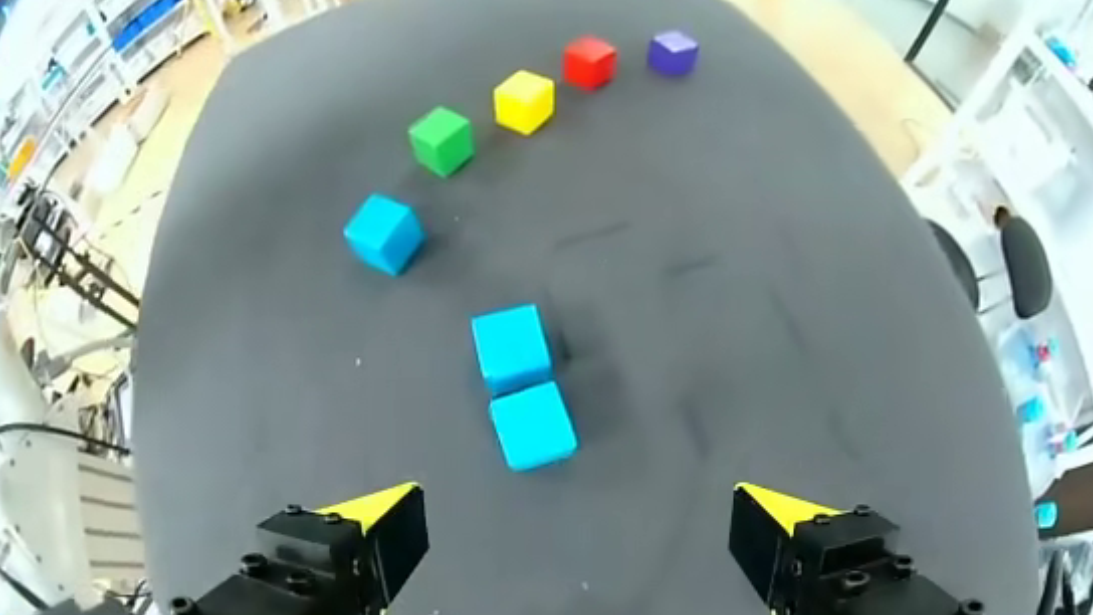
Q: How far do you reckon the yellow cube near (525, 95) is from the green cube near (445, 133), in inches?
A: 2.4
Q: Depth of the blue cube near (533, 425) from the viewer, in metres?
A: 0.173
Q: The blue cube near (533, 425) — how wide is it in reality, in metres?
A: 0.031
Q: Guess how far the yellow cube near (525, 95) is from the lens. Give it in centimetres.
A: 24.7
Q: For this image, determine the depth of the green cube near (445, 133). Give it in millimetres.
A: 229
